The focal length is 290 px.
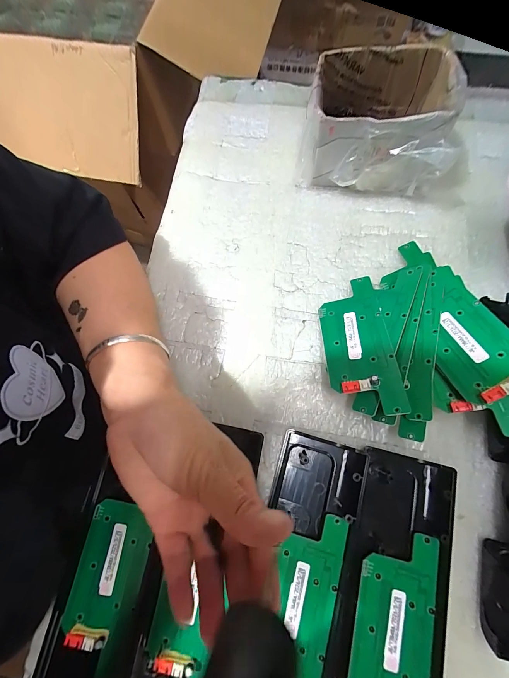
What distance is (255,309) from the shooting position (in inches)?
11.45

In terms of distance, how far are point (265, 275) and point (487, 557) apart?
0.300 m

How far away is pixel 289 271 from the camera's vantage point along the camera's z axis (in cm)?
30.0

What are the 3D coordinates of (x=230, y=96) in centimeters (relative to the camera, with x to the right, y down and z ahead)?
(-3.1, -30.8, 36.6)

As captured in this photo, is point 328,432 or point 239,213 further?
point 239,213

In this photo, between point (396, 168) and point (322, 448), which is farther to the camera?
point (396, 168)

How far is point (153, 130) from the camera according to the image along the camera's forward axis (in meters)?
0.716

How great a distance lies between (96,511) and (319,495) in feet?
0.605

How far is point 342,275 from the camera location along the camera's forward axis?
297 mm

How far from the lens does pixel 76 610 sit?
8.66 inches

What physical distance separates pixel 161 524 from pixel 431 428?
22.9 cm

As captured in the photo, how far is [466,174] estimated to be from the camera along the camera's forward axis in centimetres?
32.1

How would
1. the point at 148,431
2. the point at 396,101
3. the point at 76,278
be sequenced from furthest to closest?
the point at 396,101 > the point at 76,278 > the point at 148,431

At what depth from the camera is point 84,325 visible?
8.53 inches

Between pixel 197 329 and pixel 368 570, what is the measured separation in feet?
0.797

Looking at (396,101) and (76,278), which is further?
(396,101)

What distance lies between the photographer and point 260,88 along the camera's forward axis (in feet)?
1.201

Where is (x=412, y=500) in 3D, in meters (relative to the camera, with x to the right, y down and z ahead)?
(0.129, 0.132, 0.235)

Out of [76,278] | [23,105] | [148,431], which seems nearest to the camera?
[148,431]

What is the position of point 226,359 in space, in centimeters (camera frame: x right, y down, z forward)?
(-2.7, 2.0, 27.9)

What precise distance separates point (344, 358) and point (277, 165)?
0.786ft

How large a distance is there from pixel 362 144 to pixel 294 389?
241mm

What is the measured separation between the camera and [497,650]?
0.198 m
